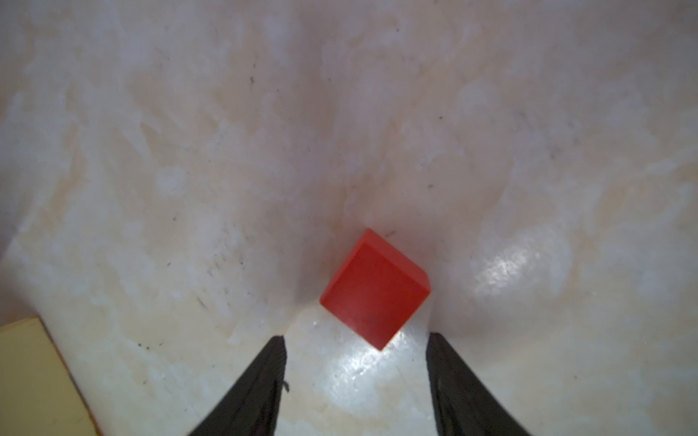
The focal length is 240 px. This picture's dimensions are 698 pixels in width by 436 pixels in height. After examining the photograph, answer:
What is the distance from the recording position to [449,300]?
100 millimetres

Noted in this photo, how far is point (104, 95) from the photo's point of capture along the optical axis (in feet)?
0.37

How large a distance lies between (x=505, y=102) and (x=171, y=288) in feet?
0.55

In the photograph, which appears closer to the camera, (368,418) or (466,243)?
(466,243)

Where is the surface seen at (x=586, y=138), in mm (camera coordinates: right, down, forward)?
(78, -23, 81)

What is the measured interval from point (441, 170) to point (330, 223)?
4.8cm

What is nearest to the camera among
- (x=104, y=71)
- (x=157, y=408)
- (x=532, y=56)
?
(x=532, y=56)

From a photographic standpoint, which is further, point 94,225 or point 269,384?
point 94,225

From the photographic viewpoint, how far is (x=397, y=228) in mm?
99

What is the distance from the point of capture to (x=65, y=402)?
5.75 inches

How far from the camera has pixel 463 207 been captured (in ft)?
0.30

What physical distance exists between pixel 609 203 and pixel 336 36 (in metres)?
0.11

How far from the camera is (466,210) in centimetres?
9.2

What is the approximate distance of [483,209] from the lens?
91mm

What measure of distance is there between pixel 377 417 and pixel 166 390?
12.0cm

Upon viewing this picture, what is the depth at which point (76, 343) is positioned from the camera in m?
0.15

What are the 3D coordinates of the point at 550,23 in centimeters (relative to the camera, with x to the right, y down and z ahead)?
(6.3, -5.7, 7.8)

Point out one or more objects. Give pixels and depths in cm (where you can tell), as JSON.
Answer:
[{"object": "small red cube", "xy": [373, 291], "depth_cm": 9.0}, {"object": "box", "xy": [33, 377]}]
